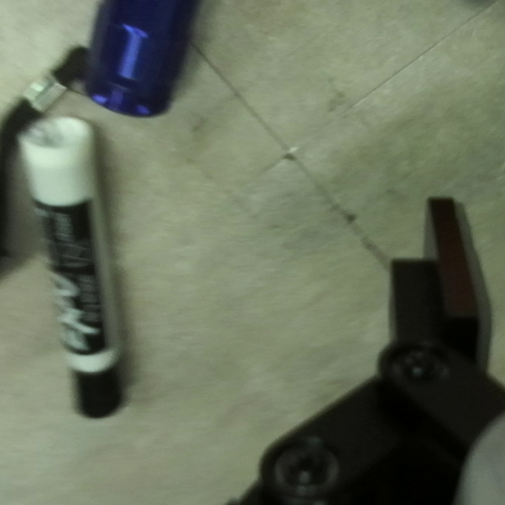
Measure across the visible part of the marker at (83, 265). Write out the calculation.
True size ~ 1.7 cm
Edges: (50, 271), (109, 262)
Apparent size = sqrt((109 - 50)**2 + (271 - 262)**2) = 60 px
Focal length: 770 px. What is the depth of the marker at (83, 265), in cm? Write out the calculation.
Distance = focal length * true size / apparent size = 770 * 1.7 / 60 = 21.8 cm
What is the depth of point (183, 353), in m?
0.294
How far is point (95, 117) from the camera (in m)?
0.222
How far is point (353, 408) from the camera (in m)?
0.107
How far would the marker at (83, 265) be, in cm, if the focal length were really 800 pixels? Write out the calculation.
Distance = focal length * true size / apparent size = 800 * 1.7 / 60 = 22.7 cm
